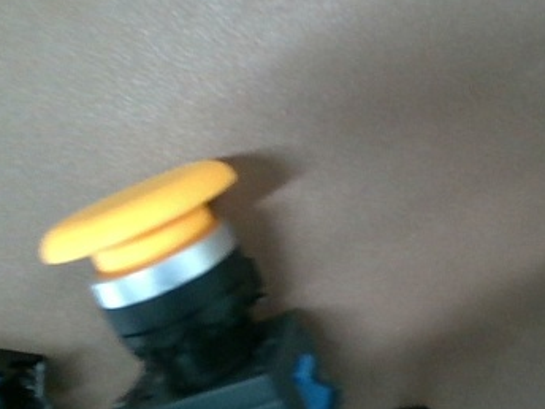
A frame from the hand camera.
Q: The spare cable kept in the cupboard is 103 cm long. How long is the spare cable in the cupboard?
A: 103 cm
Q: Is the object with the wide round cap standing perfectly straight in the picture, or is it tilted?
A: It appears tilted, leaning to the left in the picture.
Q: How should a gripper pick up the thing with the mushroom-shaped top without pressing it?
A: Grip its body from the sides
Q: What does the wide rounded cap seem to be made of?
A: Smooth plastic
Q: Tell me: the button at <170, 275> or the spot at pixel <43, 70>, which is nearer the camera? Answer in a sentence.
A: Pretty sure it's the button at <170, 275>.
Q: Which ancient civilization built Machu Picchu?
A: The Inca
